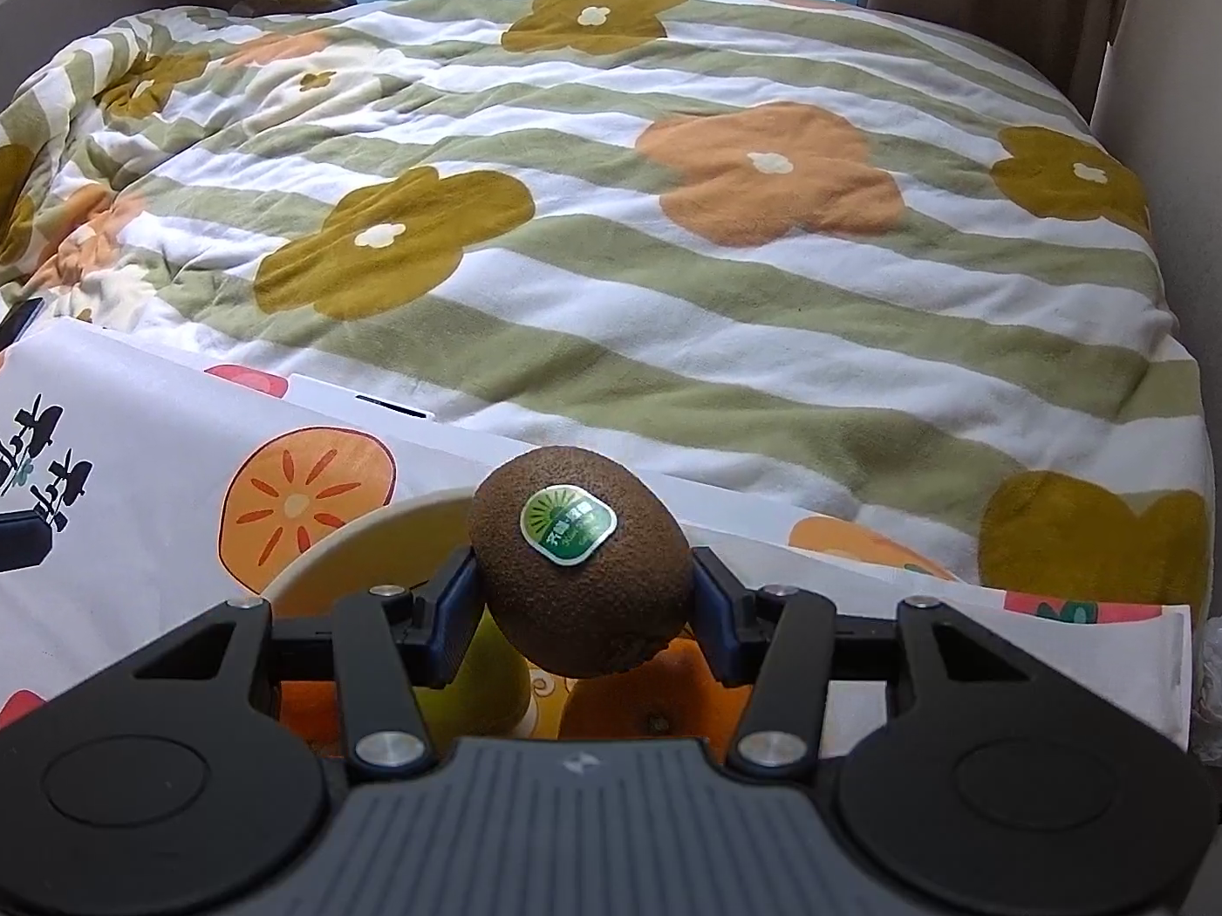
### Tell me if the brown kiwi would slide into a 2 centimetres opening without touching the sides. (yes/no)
No

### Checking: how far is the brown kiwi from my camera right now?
Around 12.1 centimetres.

